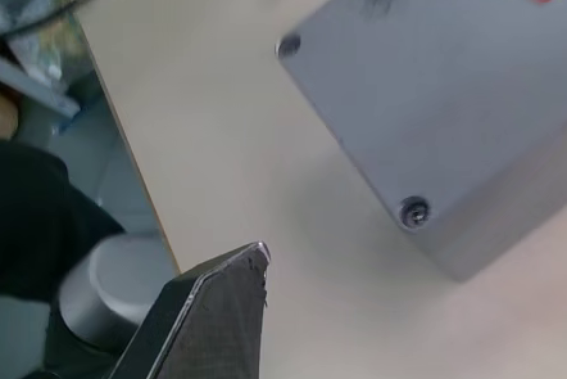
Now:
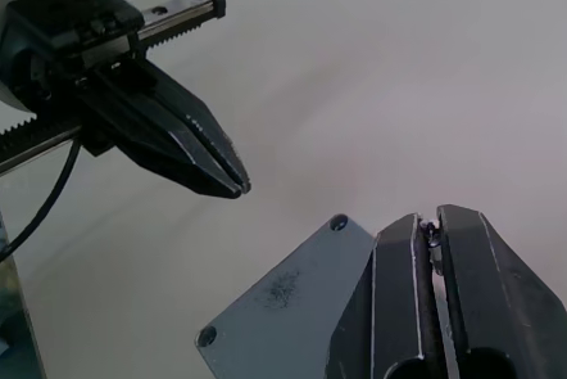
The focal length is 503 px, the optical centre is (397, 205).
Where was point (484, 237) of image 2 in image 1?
on the gripper
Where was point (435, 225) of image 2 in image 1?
on the gripper
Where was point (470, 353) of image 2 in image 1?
on the gripper
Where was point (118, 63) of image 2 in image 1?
out of view
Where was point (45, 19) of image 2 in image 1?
out of view
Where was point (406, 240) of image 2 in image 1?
on the gripper
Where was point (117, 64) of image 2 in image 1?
out of view
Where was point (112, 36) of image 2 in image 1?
out of view
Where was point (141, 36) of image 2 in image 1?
out of view
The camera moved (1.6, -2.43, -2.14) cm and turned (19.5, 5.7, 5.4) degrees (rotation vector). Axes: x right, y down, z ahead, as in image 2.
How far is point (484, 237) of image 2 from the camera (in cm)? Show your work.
In image 1: it moves with the camera, so can't triangulate
Depth ≈ 7.9 cm
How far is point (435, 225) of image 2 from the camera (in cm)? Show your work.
In image 1: it moves with the camera, so can't triangulate
Depth ≈ 9.1 cm
